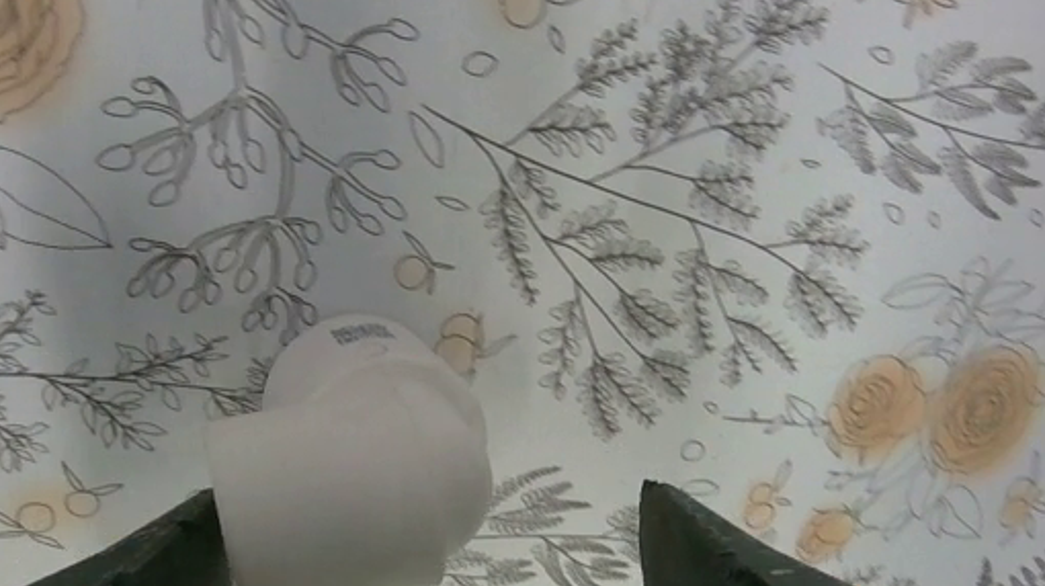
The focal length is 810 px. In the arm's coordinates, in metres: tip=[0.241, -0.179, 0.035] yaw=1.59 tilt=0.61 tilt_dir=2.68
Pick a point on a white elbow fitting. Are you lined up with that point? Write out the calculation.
White elbow fitting: pixel (353, 466)
Spot straight below the gripper: (435, 511)
Error right in the image ≈ -0.018 m
Error up in the image ≈ 0.018 m
Image right, in the arm's axes = (cos(yaw), sin(yaw)) = (cos(1.59), sin(1.59)) = (-0.019, 1.000)
Image up, in the arm's axes = (-sin(yaw), cos(yaw)) = (-1.000, -0.019)
Move = error right · image right + error up · image up = -0.018 · (-0.019, 1.000) + 0.018 · (-1.000, -0.019) = (-0.018, -0.018) m
New position = tip + move = (0.241, -0.179) + (-0.018, -0.018) = (0.223, -0.197) m
Length of the move = √((-0.018)² + (-0.018)²) = 0.025 m
Lined up (within 0.02 m)? 0.025 ≥ 0.02, so no
